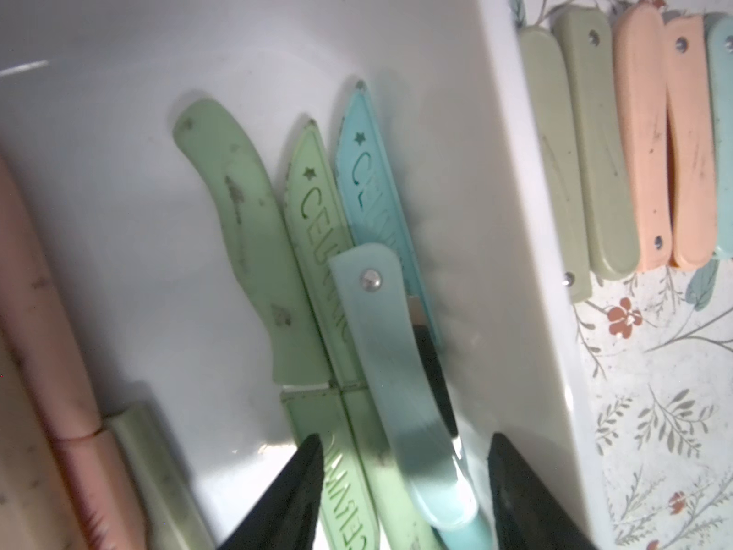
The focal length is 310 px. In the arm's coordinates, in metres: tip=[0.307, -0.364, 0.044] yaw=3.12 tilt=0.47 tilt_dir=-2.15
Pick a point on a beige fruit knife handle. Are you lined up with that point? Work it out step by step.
Beige fruit knife handle: pixel (692, 170)
Going straight down, the gripper lands at: (399, 437)
Offset right in the image ≈ 0.133 m
Offset up in the image ≈ 0.088 m
Image right, in the arm's axes = (cos(yaw), sin(yaw)) = (cos(3.12), sin(3.12)) = (-1.000, 0.022)
Image up, in the arm's axes = (-sin(yaw), cos(yaw)) = (-0.022, -1.000)
Move = offset right * image right + offset up * image up = 0.133 * (-1.000, 0.022) + 0.088 * (-0.022, -1.000) = (-0.135, -0.085) m
New position = tip + move = (0.307, -0.364) + (-0.135, -0.085) = (0.172, -0.449) m
Length of the move = sqrt((-0.135)^2 + (-0.085)^2) = 0.160 m
Lined up (within 0.02 m)? 0.160 >= 0.02, so no
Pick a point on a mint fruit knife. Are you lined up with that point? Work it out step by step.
Mint fruit knife: pixel (213, 142)
Going straight down, the gripper lands at: (399, 437)
Offset right in the image ≈ -0.053 m
Offset up in the image ≈ 0.087 m
Image right, in the arm's axes = (cos(yaw), sin(yaw)) = (cos(3.12), sin(3.12)) = (-1.000, 0.022)
Image up, in the arm's axes = (-sin(yaw), cos(yaw)) = (-0.022, -1.000)
Move = offset right * image right + offset up * image up = -0.053 * (-1.000, 0.022) + 0.087 * (-0.022, -1.000) = (0.051, -0.088) m
New position = tip + move = (0.307, -0.364) + (0.051, -0.088) = (0.358, -0.452) m
Length of the move = sqrt(0.051^2 + (-0.088)^2) = 0.102 m
Lined up (within 0.02 m)? 0.102 >= 0.02, so no
